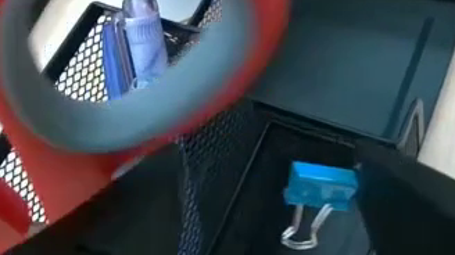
Give the depth of the organizer at column 361, row 86 relative to the camera. (Unit: metres) Answer in JSON.
Answer: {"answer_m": 0.211}
how much left or right till im lined up with the organizer at column 361, row 86
(Unit: metres) Answer in JSON. Count right as positive.
Answer: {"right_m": 0.053}
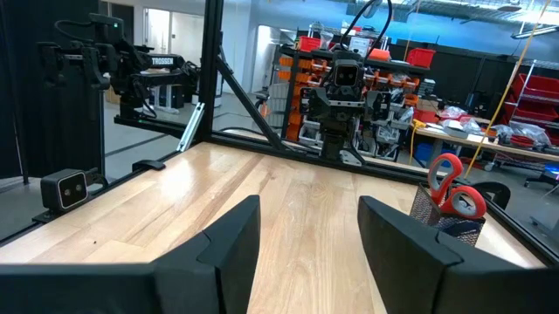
Give the depth of the scissors at column 453, row 196 relative to the camera. (Unit: metres) Answer in JSON.
Answer: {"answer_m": 0.331}
how much left or right till im lined up with the scissors at column 453, row 196
(Unit: metres) Answer in JSON. Positive means right.
Answer: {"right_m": 0.193}
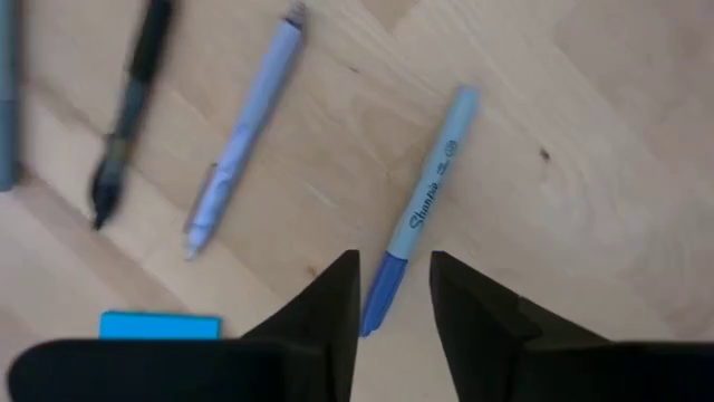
Give the depth of the blue marker relative to the camera. (Unit: metres) Answer in JSON.
Answer: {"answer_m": 0.175}
how much left or right till im lined up with the blue marker
(Unit: metres) Answer in JSON. Use signs: + is right.
Answer: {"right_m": 0.018}
